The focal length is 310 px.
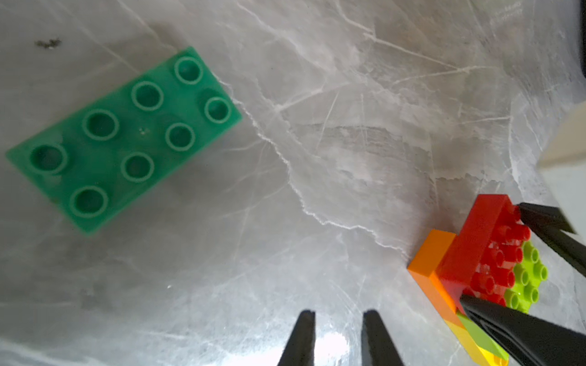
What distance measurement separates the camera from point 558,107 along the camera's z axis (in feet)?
0.864

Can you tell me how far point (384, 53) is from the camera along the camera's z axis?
0.584 feet

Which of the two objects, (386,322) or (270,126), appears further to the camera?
(386,322)

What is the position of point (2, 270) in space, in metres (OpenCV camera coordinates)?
(-0.094, 0.026, 0.119)

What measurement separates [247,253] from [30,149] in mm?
84

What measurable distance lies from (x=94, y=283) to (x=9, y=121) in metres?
0.060

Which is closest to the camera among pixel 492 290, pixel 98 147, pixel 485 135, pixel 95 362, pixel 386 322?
pixel 98 147

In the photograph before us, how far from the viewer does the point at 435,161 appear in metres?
0.197

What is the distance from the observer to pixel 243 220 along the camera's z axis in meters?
0.149

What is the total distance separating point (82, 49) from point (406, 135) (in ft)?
0.539

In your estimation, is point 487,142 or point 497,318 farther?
point 487,142

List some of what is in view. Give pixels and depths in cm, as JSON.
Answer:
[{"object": "loose dark green brick", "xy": [124, 137], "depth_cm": 11.1}, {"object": "orange brick", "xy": [430, 261], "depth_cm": 18.1}, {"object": "yellow brick", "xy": [486, 359], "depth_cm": 18.5}]

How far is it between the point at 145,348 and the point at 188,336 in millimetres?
15

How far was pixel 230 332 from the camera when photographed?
0.487 feet

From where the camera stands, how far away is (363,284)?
0.176 m

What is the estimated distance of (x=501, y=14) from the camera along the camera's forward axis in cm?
22.5

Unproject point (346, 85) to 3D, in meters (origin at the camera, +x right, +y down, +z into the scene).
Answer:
(0.031, -0.052, 0.168)

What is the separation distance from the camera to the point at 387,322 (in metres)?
0.184
